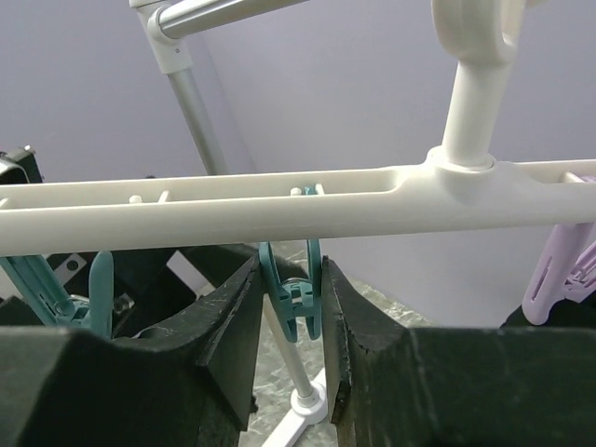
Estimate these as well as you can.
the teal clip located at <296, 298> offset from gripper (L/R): right: 0.2 centimetres
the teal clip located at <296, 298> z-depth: 15.0 centimetres
